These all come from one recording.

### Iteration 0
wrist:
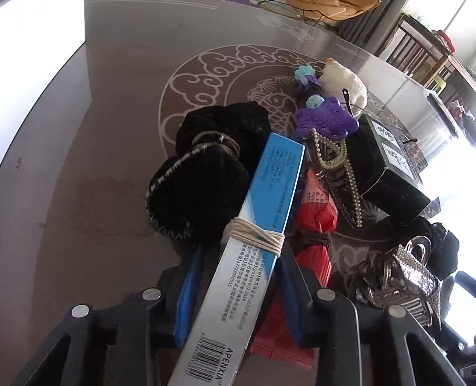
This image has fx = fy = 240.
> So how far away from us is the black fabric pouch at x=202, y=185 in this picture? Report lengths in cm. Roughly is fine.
10
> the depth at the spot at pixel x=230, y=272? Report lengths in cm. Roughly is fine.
9

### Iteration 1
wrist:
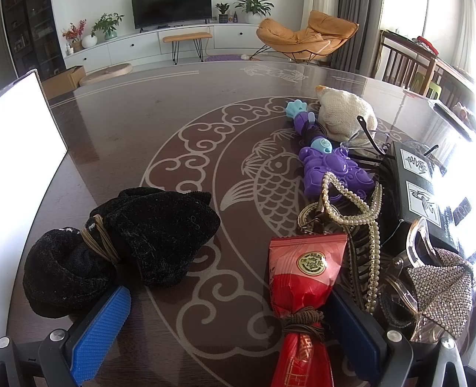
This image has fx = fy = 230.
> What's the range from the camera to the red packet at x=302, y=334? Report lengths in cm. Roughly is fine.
8
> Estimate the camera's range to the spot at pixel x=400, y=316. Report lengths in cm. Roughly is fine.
8

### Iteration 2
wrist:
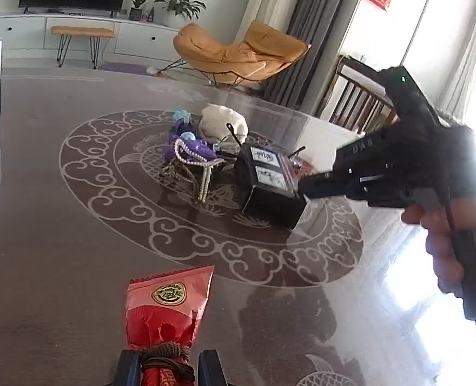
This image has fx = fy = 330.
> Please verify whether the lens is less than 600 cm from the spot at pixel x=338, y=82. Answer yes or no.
Yes
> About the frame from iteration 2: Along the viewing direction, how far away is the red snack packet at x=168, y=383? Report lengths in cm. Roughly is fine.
9
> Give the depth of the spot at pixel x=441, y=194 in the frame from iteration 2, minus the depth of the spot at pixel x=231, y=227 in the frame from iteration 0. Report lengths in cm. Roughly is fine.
12
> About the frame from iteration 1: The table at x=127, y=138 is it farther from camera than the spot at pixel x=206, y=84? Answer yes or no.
No
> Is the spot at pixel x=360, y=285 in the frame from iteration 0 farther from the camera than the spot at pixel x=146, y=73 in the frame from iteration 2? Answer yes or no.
No
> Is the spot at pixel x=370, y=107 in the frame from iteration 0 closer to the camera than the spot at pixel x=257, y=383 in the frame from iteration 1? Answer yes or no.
No
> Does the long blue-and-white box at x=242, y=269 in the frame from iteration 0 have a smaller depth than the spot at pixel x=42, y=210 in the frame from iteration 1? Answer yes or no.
Yes
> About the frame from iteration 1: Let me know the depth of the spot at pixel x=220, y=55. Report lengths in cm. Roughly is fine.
222
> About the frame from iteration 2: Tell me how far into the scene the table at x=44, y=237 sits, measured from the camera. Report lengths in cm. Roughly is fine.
21
